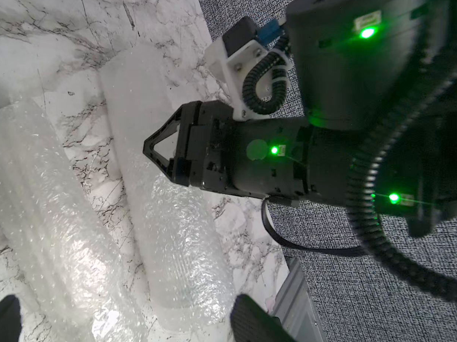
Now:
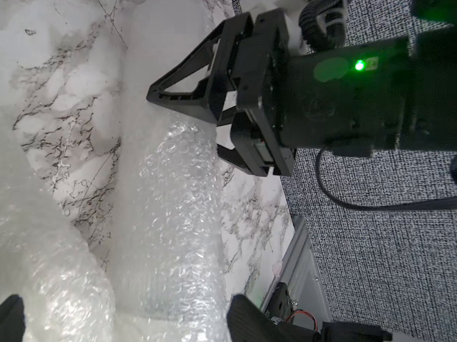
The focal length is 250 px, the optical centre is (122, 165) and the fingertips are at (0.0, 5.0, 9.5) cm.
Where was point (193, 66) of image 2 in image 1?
[168, 132]
